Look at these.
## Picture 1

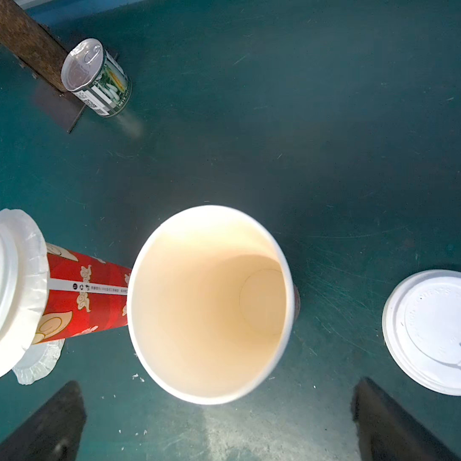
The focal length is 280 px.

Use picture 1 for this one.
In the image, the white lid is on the right.
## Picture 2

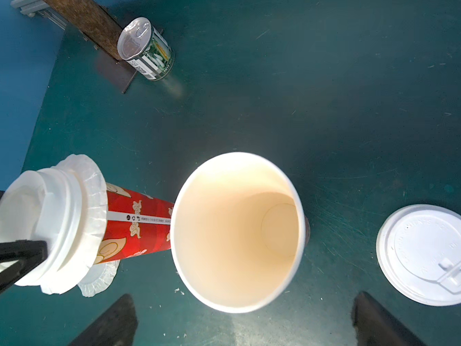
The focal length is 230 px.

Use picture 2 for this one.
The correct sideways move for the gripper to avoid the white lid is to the left.
